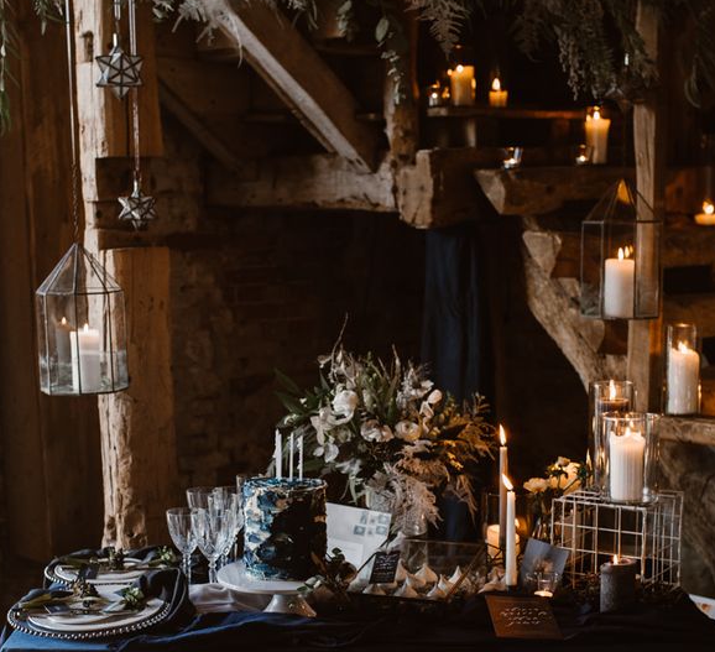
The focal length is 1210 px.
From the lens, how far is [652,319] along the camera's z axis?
12.0 ft

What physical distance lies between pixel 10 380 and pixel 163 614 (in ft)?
8.11

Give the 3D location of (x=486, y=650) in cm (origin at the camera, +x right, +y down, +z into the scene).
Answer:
(25, 62, 231)

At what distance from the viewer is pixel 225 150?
492cm

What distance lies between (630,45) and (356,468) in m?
1.18

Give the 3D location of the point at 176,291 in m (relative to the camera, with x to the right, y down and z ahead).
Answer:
(-0.76, -0.14, 5.07)

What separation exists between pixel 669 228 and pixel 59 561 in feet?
8.32

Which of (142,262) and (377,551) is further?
(142,262)

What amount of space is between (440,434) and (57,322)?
1.00 meters

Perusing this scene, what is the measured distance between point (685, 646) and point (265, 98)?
3.16 m

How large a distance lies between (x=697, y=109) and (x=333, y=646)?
3.17 meters

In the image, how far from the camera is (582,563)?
276 cm

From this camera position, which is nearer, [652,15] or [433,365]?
[652,15]

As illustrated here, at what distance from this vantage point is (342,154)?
443cm

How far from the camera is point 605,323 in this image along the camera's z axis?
397 centimetres

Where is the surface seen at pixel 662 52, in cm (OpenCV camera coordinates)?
(104, -93, 411)

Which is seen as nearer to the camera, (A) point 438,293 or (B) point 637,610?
(B) point 637,610

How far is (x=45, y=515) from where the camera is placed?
15.2 feet

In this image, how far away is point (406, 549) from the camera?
2.66 meters

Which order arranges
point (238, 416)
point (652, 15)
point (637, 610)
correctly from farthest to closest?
1. point (238, 416)
2. point (652, 15)
3. point (637, 610)

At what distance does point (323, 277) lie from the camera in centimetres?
555

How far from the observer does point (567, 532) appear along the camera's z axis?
2876 millimetres

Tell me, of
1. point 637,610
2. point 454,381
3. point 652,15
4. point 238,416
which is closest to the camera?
point 637,610
